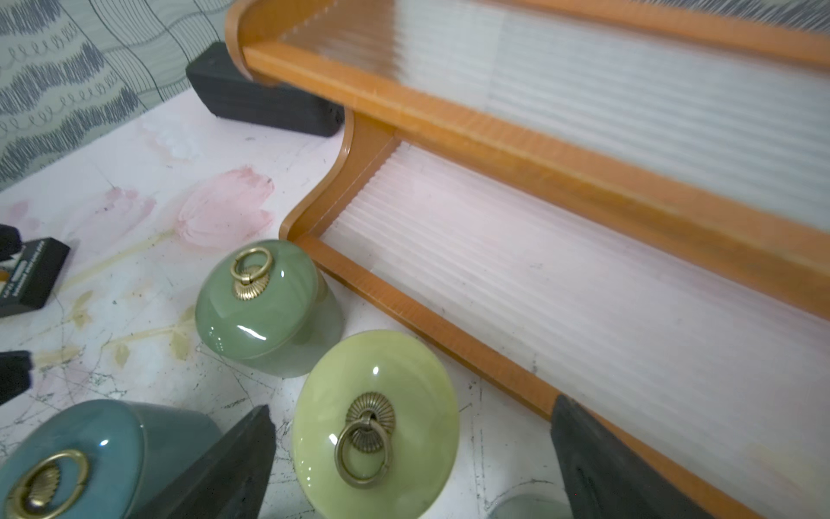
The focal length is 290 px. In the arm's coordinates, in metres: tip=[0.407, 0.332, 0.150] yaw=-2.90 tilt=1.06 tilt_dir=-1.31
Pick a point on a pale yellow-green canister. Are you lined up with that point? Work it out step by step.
Pale yellow-green canister: at (378, 413)
Going straight down, the gripper lands at: (414, 430)
Offset right in the image ≈ -0.015 m
Offset up in the image ≈ 0.006 m
Image right, in the arm's axes = (cos(yaw), sin(yaw)) = (cos(-2.90), sin(-2.90)) = (-0.971, -0.239)
Image up, in the arm's axes = (-sin(yaw), cos(yaw)) = (0.239, -0.971)
Move = offset right × image right + offset up × image up = -0.015 × (-0.971, -0.239) + 0.006 × (0.239, -0.971) = (0.016, -0.002) m
Goal = tip + move = (0.407, 0.332) + (0.016, -0.002) = (0.423, 0.330) m
Length of the move = √(0.016² + (-0.002)²) = 0.016 m
Lined up (within 0.02 m)? 0.016 < 0.02, so yes
